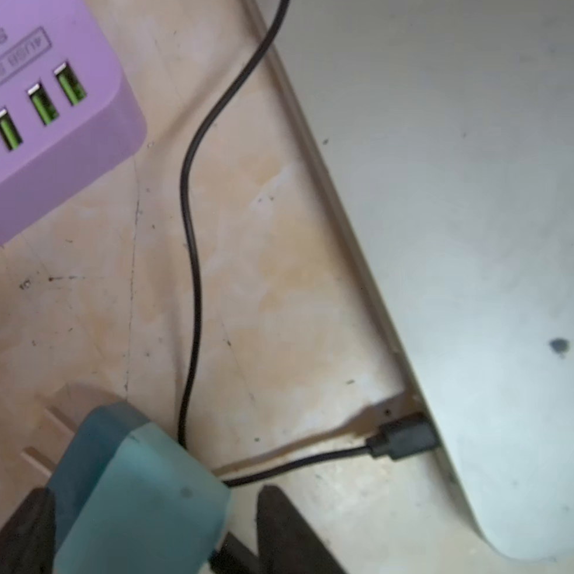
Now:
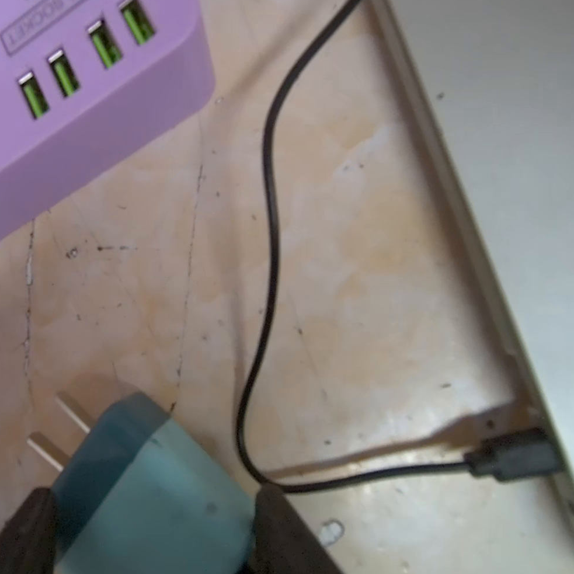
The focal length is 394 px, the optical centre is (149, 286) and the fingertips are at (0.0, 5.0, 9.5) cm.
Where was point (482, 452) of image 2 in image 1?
[378, 436]
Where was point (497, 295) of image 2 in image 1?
[381, 304]
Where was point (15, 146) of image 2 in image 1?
out of view
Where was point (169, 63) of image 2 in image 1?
[99, 121]
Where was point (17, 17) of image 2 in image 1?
out of view
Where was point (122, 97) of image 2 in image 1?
[60, 149]
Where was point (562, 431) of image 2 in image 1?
[435, 413]
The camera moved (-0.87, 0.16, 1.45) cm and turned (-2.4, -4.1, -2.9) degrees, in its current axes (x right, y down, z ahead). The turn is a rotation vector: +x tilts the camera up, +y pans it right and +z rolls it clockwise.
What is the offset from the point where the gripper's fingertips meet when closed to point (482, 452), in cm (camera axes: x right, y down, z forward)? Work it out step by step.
Match in image 1: (378, 436)
Lens distortion: small
With the camera's turn undone = (378, 436) rotated by (2.4, 4.1, 2.9) degrees = (405, 436)
Shift in x = 405 − 482 = -77 px
Pixels from centre = 405 − 149 = 256 px
Depth = (focal length × move right − pixels from centre × move ahead) ÷ shift = (394 × (-0.87) − 256 × 1.45) ÷ (-77) = (-342.78 − 371.2) ÷ (-77) = -713.98 ÷ (-77) = 9.3 cm
Right of the camera ≈ 7.9 cm
Down from the camera ≈ 3.7 cm
From the fingertips = (right, down, depth) − fingertips = (7.9, 3.7, 9.3) − (0.0, 5.0, 9.5) = (7.9, -1.3, -0.2) cm
Would closing now pinch that exact spot? no
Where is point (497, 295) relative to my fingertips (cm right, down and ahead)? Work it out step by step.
Match in image 1: (381, 304)
Lens distortion: small
With the camera's turn undone = (381, 304) rotated by (2.4, 4.1, 2.9) degrees = (419, 301)
Shift in x = 419 − 497 = -78 px
Pixels from centre = 419 − 149 = 270 px
Depth = (focal length × move right − pixels from centre × move ahead) ÷ shift = (394 × (-0.87) − 270 × 1.45) ÷ (-78) = (-342.78 − 391.5) ÷ (-78) = -734.28 ÷ (-78) = 9.4 cm
Right of the camera = (x − centre x) × depth ÷ focal length = (497 − 149) × 9.4 ÷ 394 = 8.3 cm
Down from the camera = (y − centre y) × depth ÷ focal length = (295 − 286) × 9.4 ÷ 394 = 0.2 cm
From the fingertips = (right, down, depth) − fingertips = (8.3, 0.2, 9.4) − (0.0, 5.0, 9.5) = (8.3, -4.8, -0.1) cm
Would closing now pinch that exact spot? no
